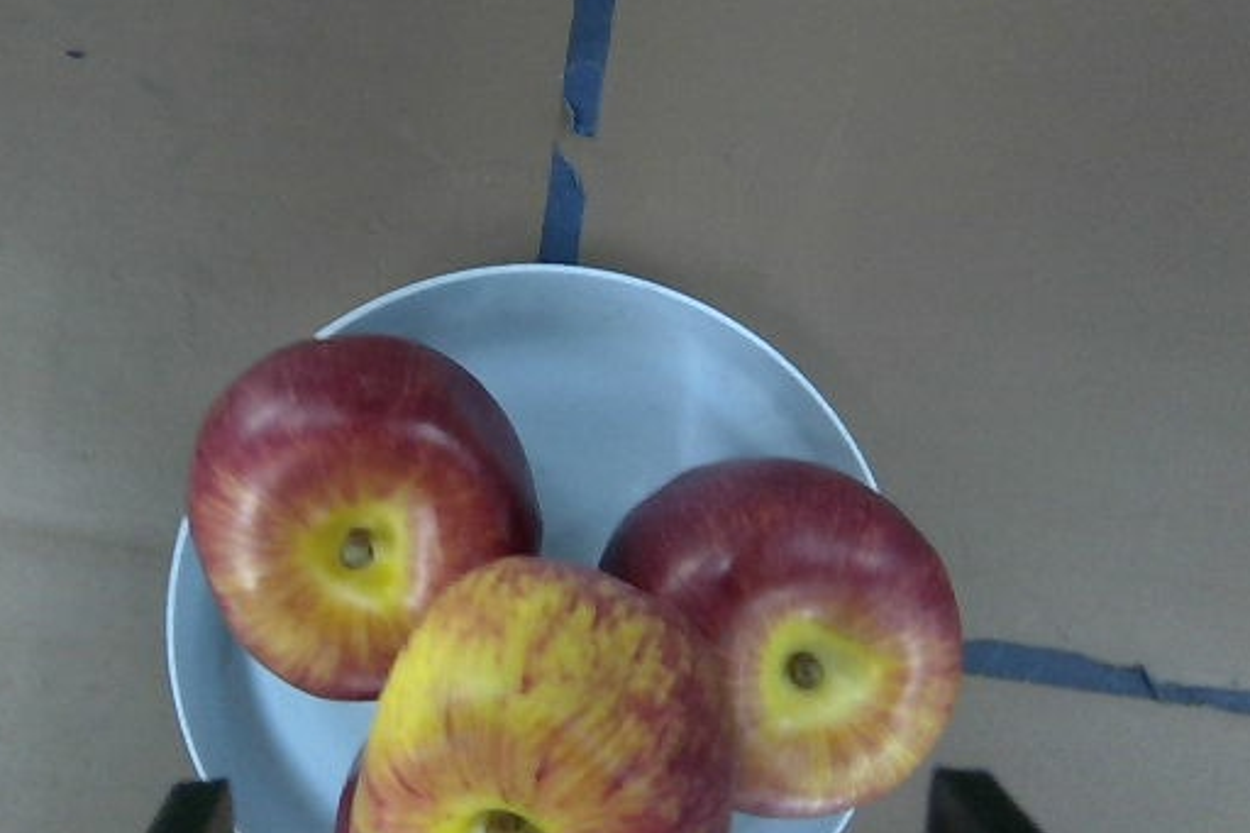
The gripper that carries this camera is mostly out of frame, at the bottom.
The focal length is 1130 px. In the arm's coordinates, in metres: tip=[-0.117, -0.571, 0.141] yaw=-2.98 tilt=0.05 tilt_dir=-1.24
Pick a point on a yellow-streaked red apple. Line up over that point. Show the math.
Yellow-streaked red apple: at (531, 829)
Where the gripper would land: (573, 784)
Offset right in the picture ≈ -0.007 m
Offset up in the picture ≈ -0.009 m
Picture right, in the arm's axes = (cos(yaw), sin(yaw)) = (cos(-2.98), sin(-2.98)) = (-0.987, -0.161)
Picture up, in the arm's axes = (-sin(yaw), cos(yaw)) = (0.161, -0.987)
Move = offset right · picture right + offset up · picture up = -0.007 · (-0.987, -0.161) + (-0.009) · (0.161, -0.987) = (0.005, 0.010) m
New position = tip + move = (-0.117, -0.571) + (0.005, 0.010) = (-0.112, -0.561) m
Length of the move = √(0.005² + 0.010²) = 0.011 m
Lined up before the move (within 0.02 m)? 0.011 < 0.02, so yes
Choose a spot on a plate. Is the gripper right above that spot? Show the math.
Plate: at (628, 384)
Where the gripper would land: (573, 784)
Offset right in the picture ≈ 0.021 m
Offset up in the picture ≈ 0.055 m
Picture right, in the arm's axes = (cos(yaw), sin(yaw)) = (cos(-2.98), sin(-2.98)) = (-0.987, -0.161)
Picture up, in the arm's axes = (-sin(yaw), cos(yaw)) = (0.161, -0.987)
Move = offset right · picture right + offset up · picture up = 0.021 · (-0.987, -0.161) + 0.055 · (0.161, -0.987) = (-0.012, -0.058) m
New position = tip + move = (-0.117, -0.571) + (-0.012, -0.058) = (-0.129, -0.629) m
Length of the move = √((-0.012)² + (-0.058)²) = 0.059 m
Lined up (within 0.02 m)? 0.059 ≥ 0.02, so no
